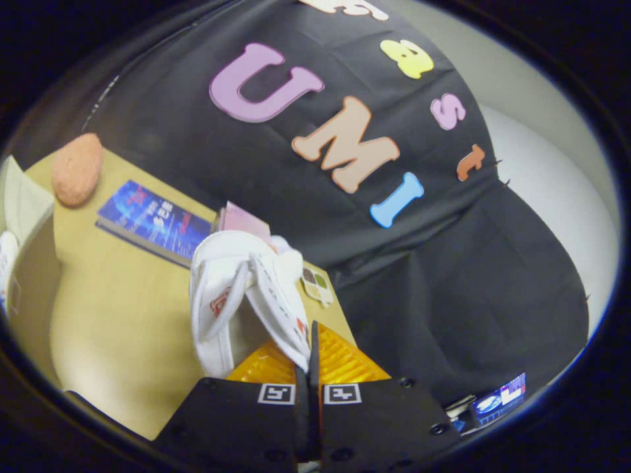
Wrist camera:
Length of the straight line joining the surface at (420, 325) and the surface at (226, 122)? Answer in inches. 50.5
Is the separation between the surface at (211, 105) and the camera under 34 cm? no
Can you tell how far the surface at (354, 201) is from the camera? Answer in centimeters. 91.9
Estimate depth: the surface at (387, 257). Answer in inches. 44.7
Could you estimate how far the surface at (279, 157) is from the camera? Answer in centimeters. 71.6
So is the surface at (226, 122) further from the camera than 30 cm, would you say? yes
